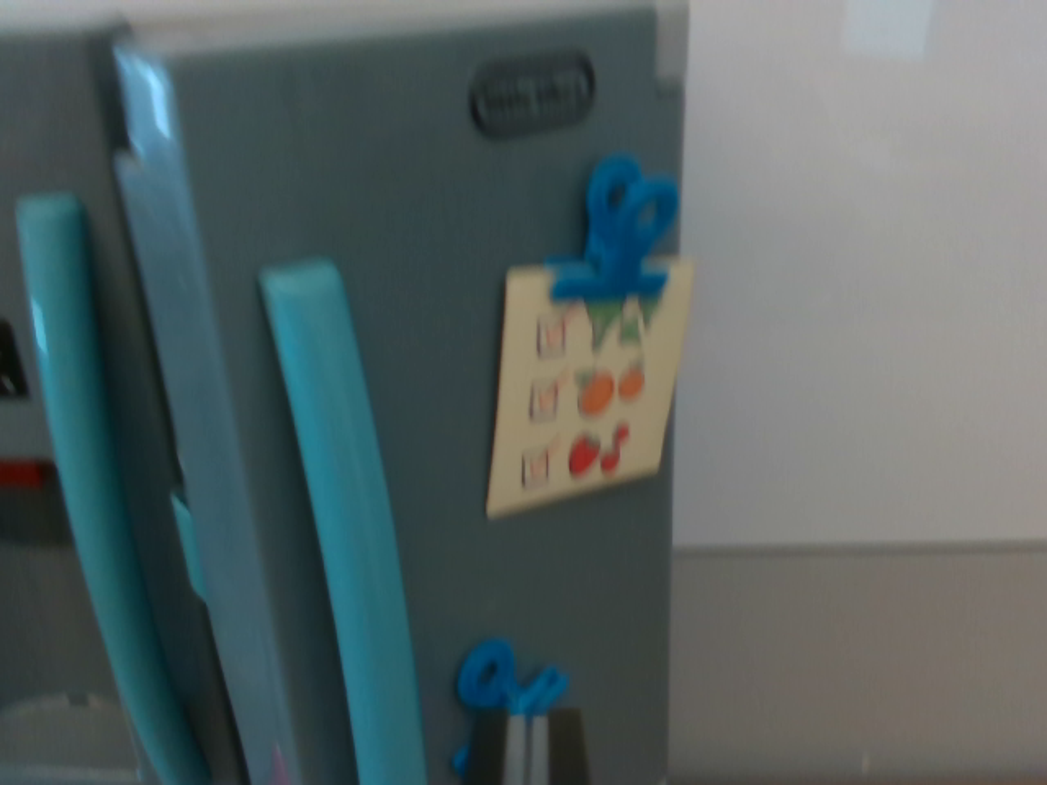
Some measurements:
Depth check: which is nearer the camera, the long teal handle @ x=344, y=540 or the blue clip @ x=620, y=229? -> The long teal handle is closest.
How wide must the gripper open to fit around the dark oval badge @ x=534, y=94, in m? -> That'd be about 0.021 metres.
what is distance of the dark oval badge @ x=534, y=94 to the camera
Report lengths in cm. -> Its depth is about 27.5 centimetres.
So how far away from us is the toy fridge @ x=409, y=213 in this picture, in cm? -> Approximately 25.9 centimetres.
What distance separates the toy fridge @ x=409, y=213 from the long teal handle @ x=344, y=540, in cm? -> ~8.5 centimetres
